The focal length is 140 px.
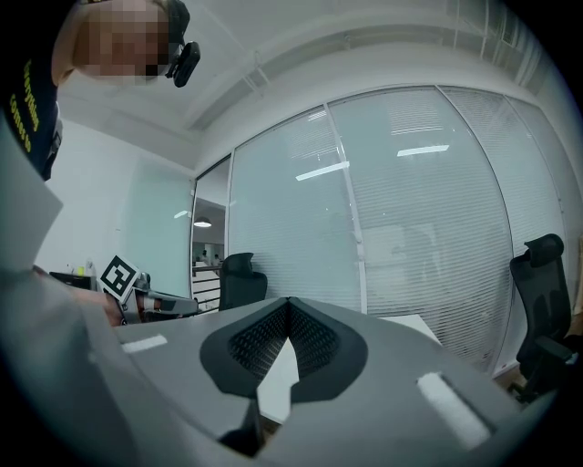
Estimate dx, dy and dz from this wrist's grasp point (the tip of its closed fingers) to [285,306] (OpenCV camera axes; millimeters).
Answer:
(3, 4, -10)

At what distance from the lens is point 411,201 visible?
24.52 inches

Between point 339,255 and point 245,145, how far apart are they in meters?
1.506

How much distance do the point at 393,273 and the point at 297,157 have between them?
104.2 centimetres

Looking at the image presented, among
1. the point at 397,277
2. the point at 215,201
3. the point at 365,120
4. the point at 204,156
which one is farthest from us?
the point at 215,201

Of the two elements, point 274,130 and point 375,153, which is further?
point 274,130

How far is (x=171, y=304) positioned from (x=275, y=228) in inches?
33.85

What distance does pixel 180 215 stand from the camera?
5.411 ft

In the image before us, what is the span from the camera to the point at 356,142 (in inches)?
31.85

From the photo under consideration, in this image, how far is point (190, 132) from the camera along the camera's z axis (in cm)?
191.6

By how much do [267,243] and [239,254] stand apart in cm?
23.7

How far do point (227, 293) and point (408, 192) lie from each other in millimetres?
1419

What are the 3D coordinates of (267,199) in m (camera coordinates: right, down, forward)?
(-0.194, -0.262, 1.102)

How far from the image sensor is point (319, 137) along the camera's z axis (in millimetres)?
953

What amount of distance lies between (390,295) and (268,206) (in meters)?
1.028

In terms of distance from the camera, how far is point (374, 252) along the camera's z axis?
688mm

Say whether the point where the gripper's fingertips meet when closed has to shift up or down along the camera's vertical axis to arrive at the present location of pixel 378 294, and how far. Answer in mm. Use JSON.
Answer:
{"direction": "down", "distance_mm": 295}

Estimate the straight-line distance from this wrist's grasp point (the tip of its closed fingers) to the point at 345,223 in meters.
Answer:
0.771

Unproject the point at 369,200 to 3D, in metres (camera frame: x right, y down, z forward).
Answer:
(0.465, -0.183, 0.738)

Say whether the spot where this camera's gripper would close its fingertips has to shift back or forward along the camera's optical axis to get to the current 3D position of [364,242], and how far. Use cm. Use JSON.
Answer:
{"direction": "forward", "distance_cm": 61.5}

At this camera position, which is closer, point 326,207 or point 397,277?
point 397,277

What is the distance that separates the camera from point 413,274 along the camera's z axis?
22.57 inches

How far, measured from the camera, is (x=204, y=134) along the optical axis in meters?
2.086

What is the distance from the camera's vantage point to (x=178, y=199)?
163.6 cm

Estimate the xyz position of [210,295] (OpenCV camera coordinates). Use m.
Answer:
(-1.560, 1.248, 2.314)

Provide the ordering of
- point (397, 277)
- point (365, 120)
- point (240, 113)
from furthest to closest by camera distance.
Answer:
1. point (240, 113)
2. point (365, 120)
3. point (397, 277)

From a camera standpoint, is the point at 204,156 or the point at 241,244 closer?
the point at 241,244
